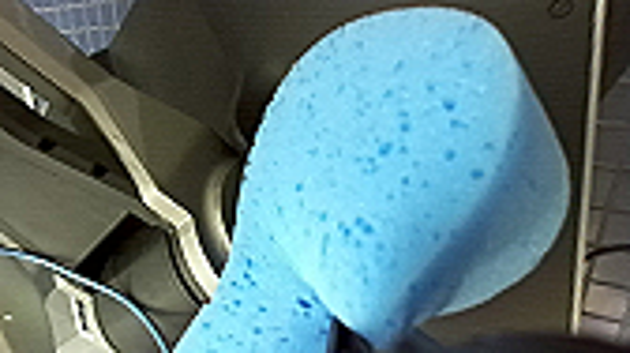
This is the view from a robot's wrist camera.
> Pixel (148, 159) is how far from the camera in m?
0.192 m
> depth of pixel (628, 306)
I need it in m.
0.420 m
> Would you say pixel (268, 58) sits under 0.3 m away from the camera? Reply YES or NO.
YES
> What's the camera's distance to pixel (39, 80) in m?
0.203 m
> Which object, pixel (46, 137) or pixel (320, 16), has more distance to the camera?
pixel (320, 16)
> please estimate depth for pixel (564, 65)
I need it in m.
0.161 m
